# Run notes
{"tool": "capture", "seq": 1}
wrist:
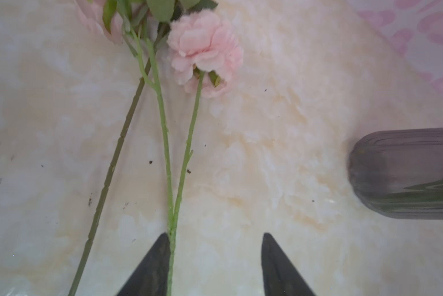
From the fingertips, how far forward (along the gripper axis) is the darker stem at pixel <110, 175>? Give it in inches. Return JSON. {"value_in": 2.8}
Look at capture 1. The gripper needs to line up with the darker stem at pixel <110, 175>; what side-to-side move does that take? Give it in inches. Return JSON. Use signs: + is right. {"right_in": -3.3}
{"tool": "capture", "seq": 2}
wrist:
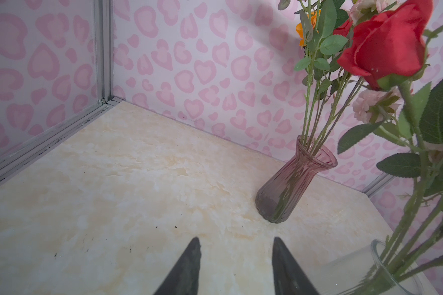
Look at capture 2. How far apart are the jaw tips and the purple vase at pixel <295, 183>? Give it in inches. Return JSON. {"value_in": 13.0}
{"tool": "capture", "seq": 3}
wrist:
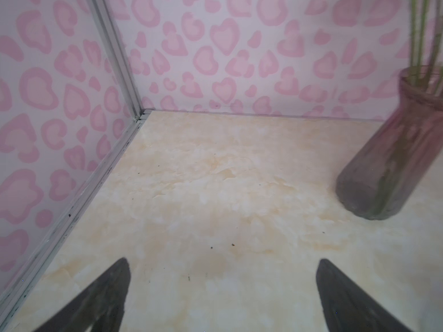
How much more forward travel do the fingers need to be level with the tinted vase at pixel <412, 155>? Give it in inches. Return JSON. {"value_in": 6.5}
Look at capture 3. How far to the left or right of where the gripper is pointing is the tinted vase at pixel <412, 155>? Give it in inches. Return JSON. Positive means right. {"right_in": 10.1}
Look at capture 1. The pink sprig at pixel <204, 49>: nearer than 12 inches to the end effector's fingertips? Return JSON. {"value": true}
